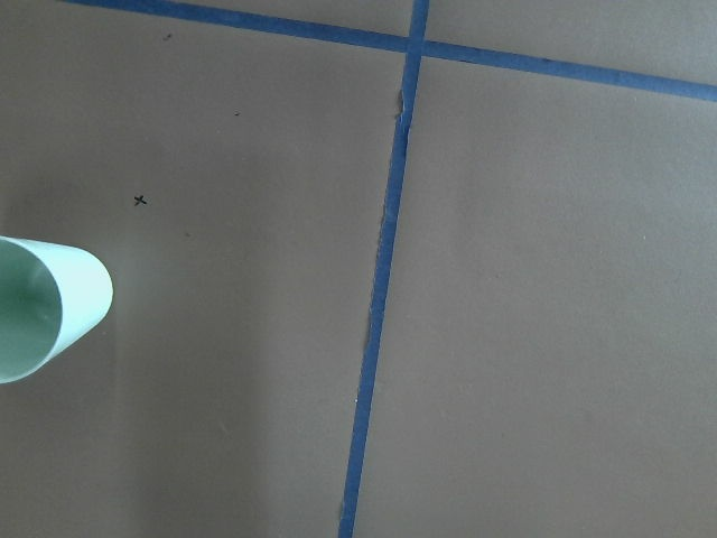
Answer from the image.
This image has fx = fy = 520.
Q1. Need depth of the spot at pixel [198, 434] from the camera. [mm] Reply in plain English.
A1. About 354 mm.

Q2. What depth would a depth sensor at the camera report for the spot at pixel [676, 28], in mm? Reply in plain English.
A2. 347 mm from the camera.

Q3. Give me the range from the camera to the spot at pixel [399, 74]. [mm] Reply in plain English.
A3. About 341 mm.

